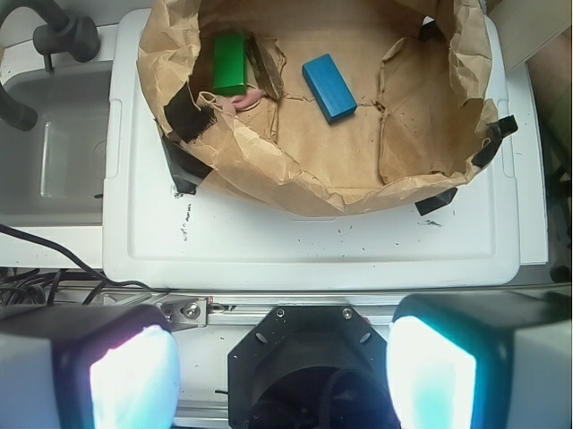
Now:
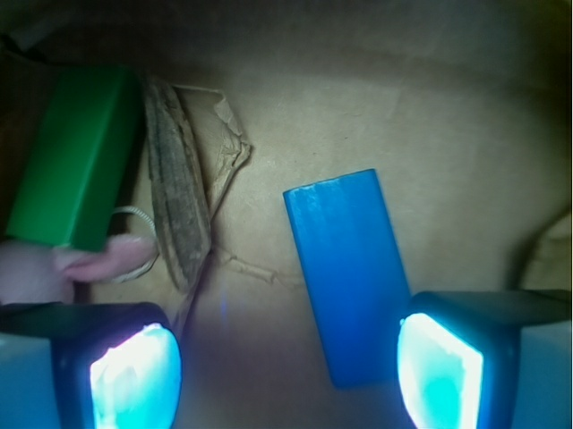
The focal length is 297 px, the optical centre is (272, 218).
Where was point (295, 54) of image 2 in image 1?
[295, 25]
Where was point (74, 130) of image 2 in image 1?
[229, 54]
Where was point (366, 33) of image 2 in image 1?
[317, 15]
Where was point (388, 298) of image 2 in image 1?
[340, 88]
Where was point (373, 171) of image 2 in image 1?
[328, 54]
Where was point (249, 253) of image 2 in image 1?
[293, 92]
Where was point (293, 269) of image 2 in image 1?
[309, 94]
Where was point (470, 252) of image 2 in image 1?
[365, 78]
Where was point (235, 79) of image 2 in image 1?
[275, 36]
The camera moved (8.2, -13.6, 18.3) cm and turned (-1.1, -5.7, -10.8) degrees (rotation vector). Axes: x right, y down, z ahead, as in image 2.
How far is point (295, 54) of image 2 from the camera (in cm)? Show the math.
Match in image 1: (295, 25)
Lens distortion: too large to triangulate
Depth by eye ≈ 10.1 cm
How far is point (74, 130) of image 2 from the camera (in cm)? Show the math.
Match in image 1: (229, 54)
Lens distortion: too large to triangulate
Depth by eye ≈ 9.2 cm
